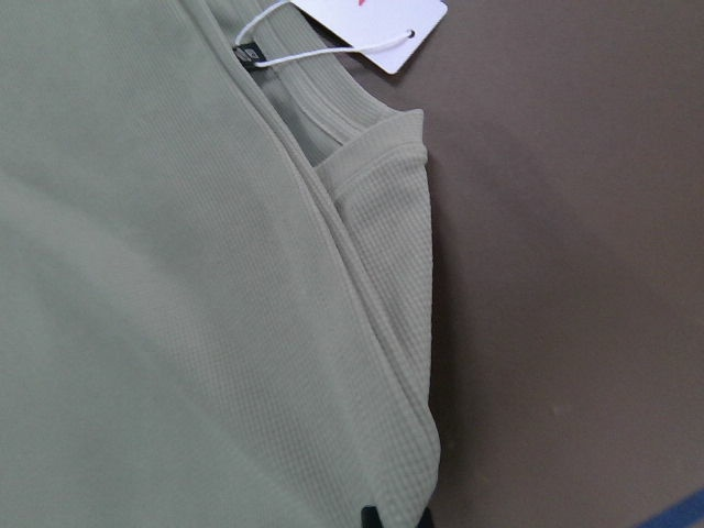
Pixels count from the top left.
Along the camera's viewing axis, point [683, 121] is 21 cm out.
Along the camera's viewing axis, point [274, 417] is 21 cm out.
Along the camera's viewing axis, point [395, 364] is 17 cm out.
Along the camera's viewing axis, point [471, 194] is 23 cm out.
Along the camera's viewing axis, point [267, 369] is 22 cm out.
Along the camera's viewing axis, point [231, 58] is 27 cm out.
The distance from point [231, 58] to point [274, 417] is 18 cm.
